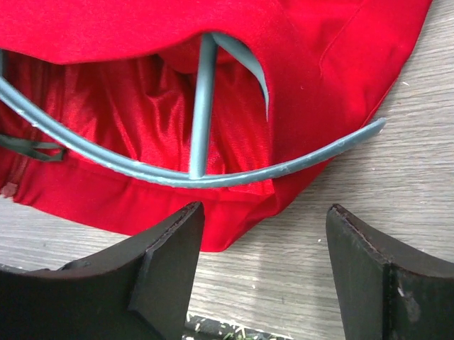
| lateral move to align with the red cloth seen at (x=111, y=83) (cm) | left by 12.0 |
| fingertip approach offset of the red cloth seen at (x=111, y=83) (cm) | 12.5 |
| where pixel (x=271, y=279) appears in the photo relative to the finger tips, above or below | below |
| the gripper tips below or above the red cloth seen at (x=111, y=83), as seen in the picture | below |
